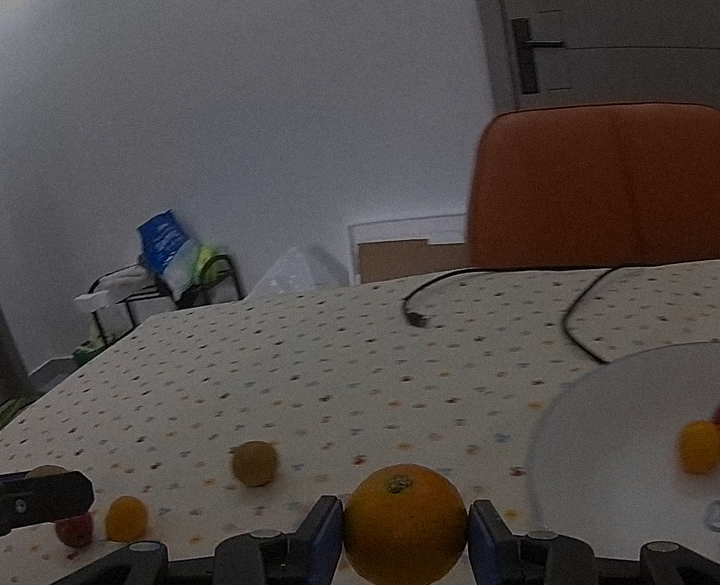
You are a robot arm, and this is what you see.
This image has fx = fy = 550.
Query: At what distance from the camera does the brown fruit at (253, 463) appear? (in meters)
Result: 0.293 meters
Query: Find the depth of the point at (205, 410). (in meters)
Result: 0.397 meters
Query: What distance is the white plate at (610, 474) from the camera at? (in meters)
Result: 0.227 meters
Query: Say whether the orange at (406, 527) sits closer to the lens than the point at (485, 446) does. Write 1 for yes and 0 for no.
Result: 1
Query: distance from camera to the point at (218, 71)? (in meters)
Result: 1.827 meters
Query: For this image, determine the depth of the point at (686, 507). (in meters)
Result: 0.202 meters
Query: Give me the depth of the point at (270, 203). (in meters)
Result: 1.941 meters
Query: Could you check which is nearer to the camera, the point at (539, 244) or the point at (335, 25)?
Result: The point at (539, 244)
